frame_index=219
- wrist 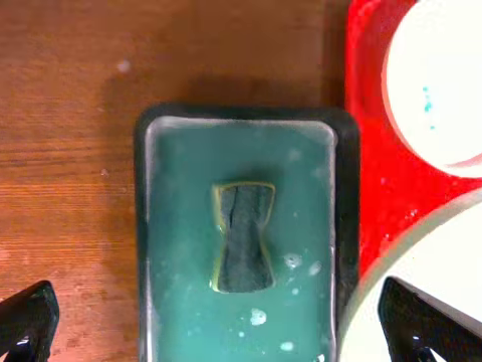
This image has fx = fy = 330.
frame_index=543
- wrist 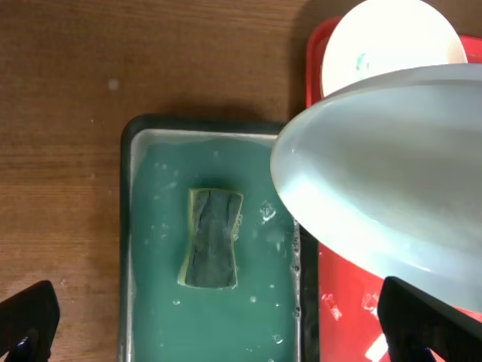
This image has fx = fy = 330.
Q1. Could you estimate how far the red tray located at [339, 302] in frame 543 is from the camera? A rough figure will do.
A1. around 363 millimetres

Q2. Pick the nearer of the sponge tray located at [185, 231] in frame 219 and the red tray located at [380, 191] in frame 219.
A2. the sponge tray

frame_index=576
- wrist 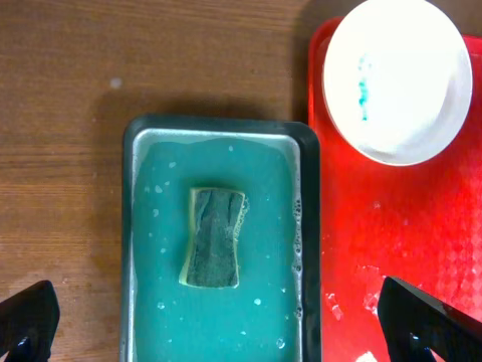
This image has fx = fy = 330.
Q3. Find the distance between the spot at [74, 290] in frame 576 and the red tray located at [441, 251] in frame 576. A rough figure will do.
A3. around 413 millimetres

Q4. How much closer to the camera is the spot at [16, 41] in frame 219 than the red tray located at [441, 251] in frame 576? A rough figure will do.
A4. 142 millimetres

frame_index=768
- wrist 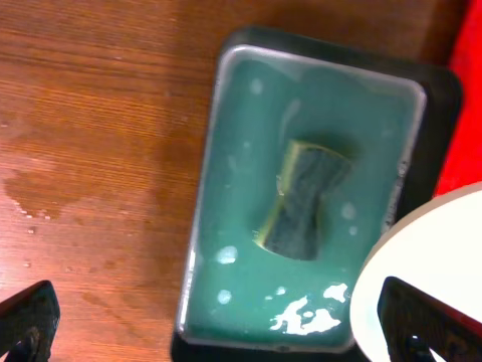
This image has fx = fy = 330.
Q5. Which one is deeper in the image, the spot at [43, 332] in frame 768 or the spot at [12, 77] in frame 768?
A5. the spot at [12, 77] in frame 768

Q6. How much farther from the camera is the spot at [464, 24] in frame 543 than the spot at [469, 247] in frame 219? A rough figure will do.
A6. 250 millimetres

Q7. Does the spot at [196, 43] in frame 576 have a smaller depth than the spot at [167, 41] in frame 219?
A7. no

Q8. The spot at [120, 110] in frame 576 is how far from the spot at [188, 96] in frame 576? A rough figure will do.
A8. around 71 millimetres

